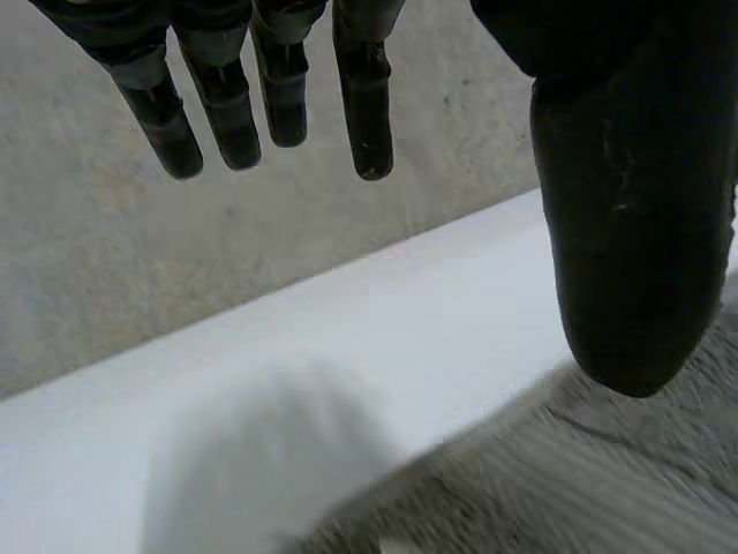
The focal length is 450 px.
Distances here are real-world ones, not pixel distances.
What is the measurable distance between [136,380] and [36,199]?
0.645 ft

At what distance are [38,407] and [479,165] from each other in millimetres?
559

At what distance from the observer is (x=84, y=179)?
43.0 centimetres

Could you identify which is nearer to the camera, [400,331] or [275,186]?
[400,331]

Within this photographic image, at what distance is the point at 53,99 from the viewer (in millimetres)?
412

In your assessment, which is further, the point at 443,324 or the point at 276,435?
the point at 443,324

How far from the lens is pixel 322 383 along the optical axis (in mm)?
314

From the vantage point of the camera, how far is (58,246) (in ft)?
1.405

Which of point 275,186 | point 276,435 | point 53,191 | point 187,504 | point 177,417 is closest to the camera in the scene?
point 187,504

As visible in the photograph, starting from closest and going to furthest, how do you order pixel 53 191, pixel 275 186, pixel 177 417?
pixel 177 417 < pixel 53 191 < pixel 275 186

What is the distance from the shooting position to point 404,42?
548mm

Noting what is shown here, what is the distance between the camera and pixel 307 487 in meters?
0.231

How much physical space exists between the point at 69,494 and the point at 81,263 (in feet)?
0.811

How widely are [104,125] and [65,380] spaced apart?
0.247 m

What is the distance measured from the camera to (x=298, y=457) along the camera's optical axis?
0.253 metres

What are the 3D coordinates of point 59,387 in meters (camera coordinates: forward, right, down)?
(0.417, -0.289, 0.099)

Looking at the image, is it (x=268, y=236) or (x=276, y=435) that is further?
(x=268, y=236)

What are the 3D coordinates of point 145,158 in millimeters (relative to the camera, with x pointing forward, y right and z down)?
(450, -224, -122)

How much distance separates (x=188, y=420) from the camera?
31.1 cm

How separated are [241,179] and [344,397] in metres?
0.297

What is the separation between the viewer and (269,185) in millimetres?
504

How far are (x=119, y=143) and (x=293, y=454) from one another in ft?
1.173

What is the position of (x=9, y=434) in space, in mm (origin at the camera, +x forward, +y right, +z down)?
(352, -283, 121)
